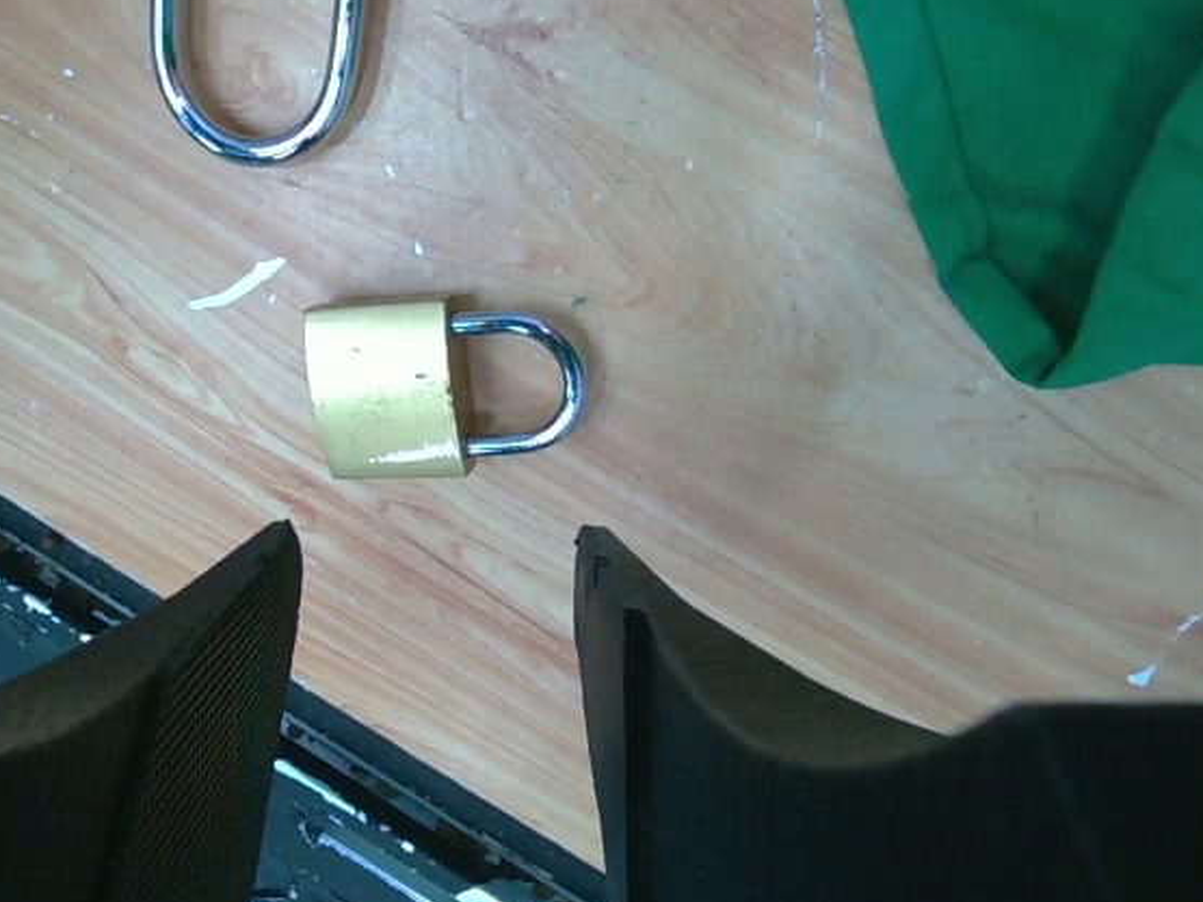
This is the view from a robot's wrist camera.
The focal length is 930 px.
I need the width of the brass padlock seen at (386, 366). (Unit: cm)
4.6
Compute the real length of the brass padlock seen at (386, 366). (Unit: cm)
7.0
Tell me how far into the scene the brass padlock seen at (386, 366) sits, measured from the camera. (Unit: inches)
9.3
